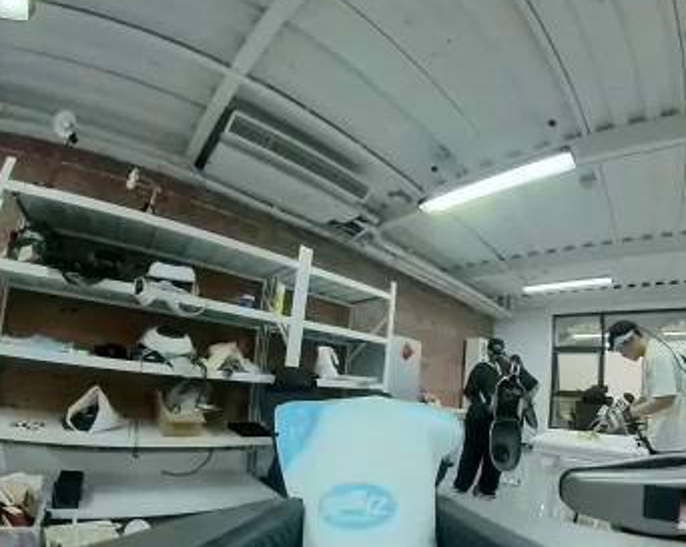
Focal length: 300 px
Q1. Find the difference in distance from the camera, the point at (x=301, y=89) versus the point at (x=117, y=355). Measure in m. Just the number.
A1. 0.62

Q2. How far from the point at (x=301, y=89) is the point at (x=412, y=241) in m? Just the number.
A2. 2.62

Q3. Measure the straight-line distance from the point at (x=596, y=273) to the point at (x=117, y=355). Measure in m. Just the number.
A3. 6.12

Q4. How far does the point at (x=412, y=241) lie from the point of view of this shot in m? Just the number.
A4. 4.26

